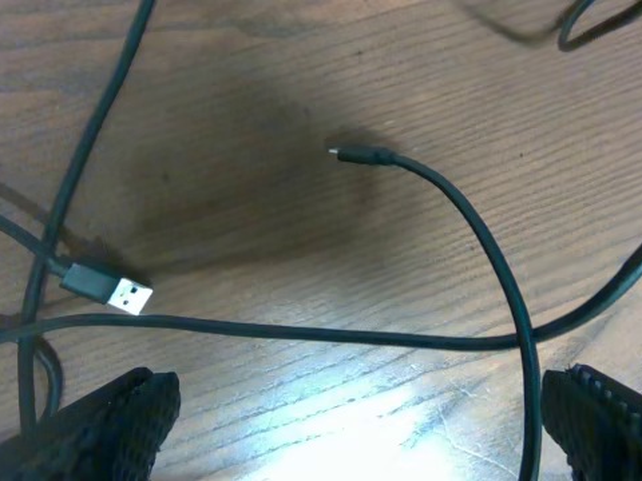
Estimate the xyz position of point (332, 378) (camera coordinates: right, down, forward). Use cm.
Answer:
(0.5, 6.0, 18.9)

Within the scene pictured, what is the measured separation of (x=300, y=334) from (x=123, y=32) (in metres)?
0.151

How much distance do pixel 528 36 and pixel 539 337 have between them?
15.2 centimetres

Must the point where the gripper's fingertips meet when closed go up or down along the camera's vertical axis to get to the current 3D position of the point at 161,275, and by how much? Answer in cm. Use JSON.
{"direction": "up", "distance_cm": 1.9}

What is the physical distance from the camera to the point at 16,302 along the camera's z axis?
18.0 cm

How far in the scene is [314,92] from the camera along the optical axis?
200 mm

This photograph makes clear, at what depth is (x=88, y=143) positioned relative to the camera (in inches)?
7.38

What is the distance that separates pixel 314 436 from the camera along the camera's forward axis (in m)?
0.186

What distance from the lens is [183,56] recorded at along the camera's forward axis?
19.6 cm

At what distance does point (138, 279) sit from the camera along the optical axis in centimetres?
18.5

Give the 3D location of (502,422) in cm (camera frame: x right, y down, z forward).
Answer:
(8.5, 8.5, 19.5)

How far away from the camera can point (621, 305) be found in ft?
0.675

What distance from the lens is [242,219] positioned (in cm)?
19.2

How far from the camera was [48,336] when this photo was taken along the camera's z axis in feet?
0.592

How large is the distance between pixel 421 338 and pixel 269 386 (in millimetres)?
70

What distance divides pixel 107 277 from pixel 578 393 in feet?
0.551

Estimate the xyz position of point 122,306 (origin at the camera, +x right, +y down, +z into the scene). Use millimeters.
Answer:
(-79, 27, 181)

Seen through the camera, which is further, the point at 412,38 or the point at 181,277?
the point at 412,38

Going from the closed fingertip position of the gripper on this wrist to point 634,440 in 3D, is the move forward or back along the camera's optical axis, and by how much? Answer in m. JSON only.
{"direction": "back", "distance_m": 0.032}

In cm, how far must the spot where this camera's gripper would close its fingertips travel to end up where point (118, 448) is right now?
4.7

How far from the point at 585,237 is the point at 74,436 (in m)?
0.222

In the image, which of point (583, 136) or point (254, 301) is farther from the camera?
point (583, 136)

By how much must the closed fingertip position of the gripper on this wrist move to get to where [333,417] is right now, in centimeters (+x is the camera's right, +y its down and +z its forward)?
(-0.2, 4.3, 9.3)

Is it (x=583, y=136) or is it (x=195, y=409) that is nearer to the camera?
(x=195, y=409)

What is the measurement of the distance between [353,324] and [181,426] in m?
0.082
